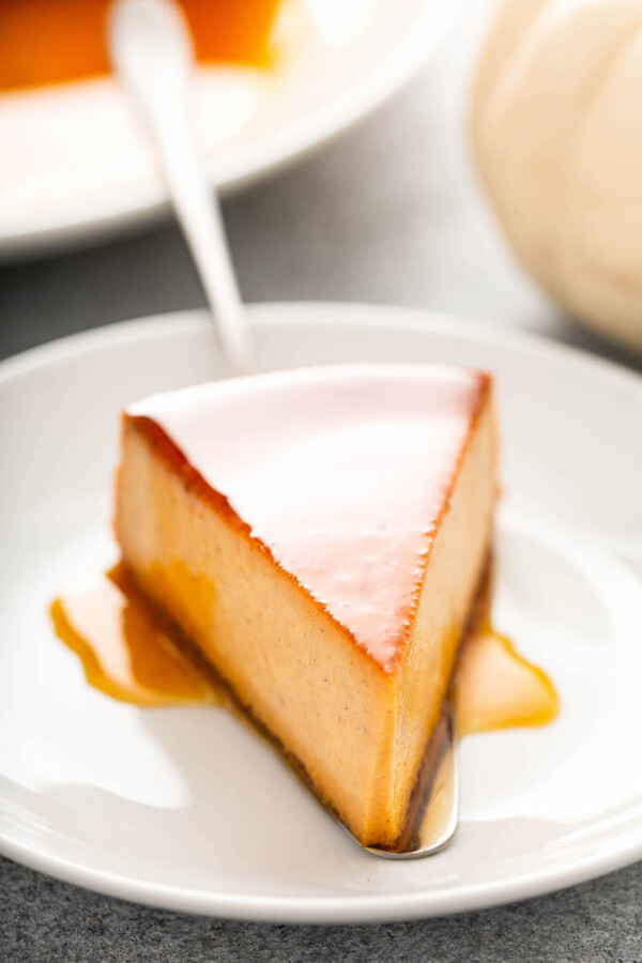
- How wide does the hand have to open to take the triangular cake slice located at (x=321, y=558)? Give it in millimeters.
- approx. 72 millimeters
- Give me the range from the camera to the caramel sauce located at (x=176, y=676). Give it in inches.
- approx. 15.6 inches
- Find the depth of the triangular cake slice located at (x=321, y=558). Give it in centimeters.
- approx. 36.5 centimeters
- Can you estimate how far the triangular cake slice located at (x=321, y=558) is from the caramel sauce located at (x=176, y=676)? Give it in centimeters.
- approx. 5.1 centimeters
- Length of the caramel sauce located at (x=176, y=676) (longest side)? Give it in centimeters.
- approx. 10.6 centimeters
